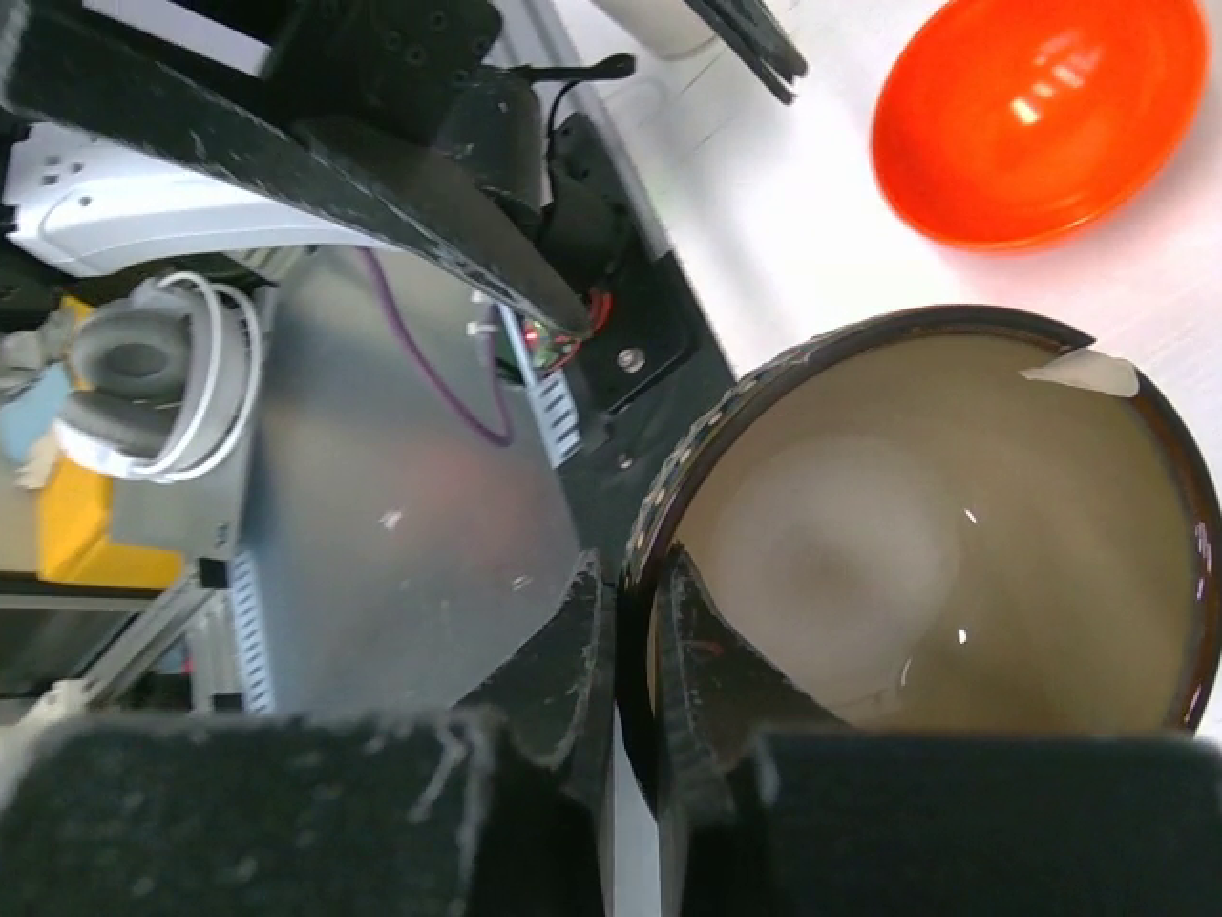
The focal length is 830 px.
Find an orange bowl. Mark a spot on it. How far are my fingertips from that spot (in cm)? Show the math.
Where the fingertips would meet: at (641, 564), depth ≈ 14.9 cm
Orange bowl: at (1043, 90), depth ≈ 30.9 cm
Forward = object depth − fingertip depth = 30.9 − 14.9 = 16.0 cm
Right of the fingertips ≈ 15.0 cm
Down from the fingertips ≈ -15.9 cm
Distance = √(forward² + right² + down²) = √(16.0² + 15.0² + (-15.9)²) = 27.1 cm
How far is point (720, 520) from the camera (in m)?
0.147
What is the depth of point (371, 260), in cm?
65.5
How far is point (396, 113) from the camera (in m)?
0.209
